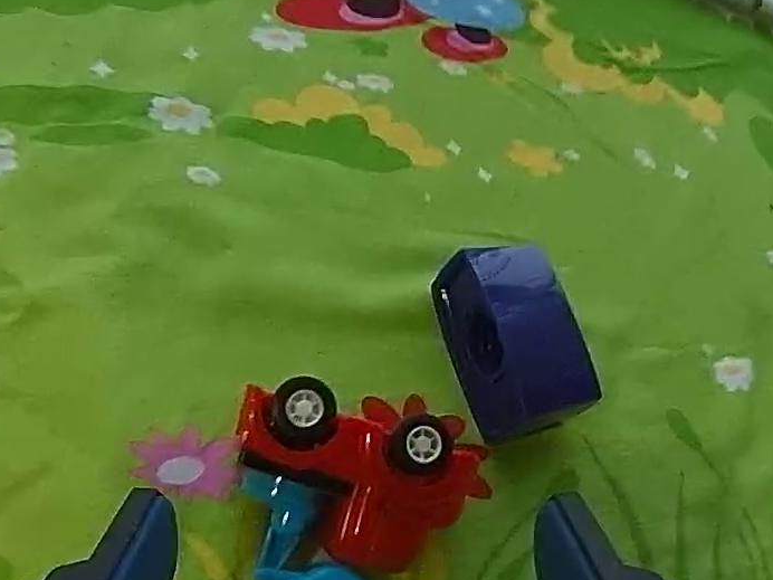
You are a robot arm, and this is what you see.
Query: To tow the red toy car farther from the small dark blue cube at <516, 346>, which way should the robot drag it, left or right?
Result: Left
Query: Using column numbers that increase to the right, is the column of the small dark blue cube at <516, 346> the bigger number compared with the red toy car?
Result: Yes
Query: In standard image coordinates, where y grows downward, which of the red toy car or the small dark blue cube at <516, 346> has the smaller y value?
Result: The small dark blue cube
